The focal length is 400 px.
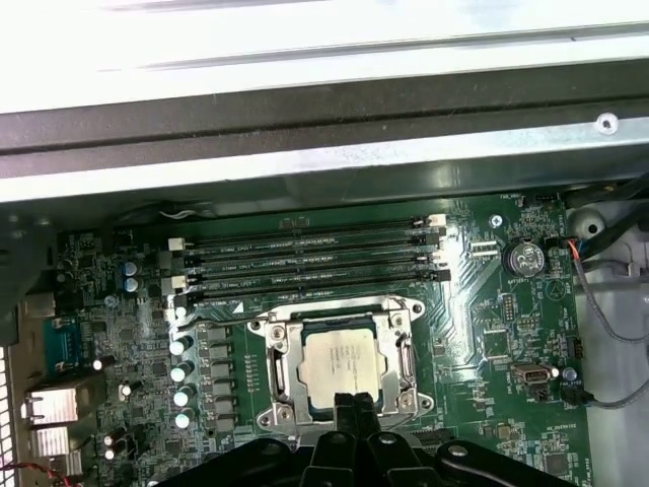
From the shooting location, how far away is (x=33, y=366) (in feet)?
0.69

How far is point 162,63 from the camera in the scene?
25.8 cm

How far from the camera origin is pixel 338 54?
262mm

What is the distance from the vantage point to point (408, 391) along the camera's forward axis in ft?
0.75

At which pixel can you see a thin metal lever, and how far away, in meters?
[239,321], 0.231 meters

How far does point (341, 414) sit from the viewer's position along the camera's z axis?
137mm

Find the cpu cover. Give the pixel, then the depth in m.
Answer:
(279,375), 0.228 m

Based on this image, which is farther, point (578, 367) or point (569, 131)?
point (578, 367)

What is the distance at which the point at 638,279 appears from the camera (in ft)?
0.83

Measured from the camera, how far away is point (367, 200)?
0.747 ft

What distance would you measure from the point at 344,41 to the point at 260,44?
0.180ft

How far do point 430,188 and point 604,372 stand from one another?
0.17m

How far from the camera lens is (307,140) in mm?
86

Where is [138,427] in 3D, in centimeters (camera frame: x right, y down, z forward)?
(-10.7, 10.3, 23.0)

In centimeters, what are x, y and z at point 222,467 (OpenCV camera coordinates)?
(-2.5, 5.3, 9.7)

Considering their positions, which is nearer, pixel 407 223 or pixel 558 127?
pixel 558 127

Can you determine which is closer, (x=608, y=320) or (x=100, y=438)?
(x=100, y=438)

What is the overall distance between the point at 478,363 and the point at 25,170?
23.3 centimetres

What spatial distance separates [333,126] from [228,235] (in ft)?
0.52
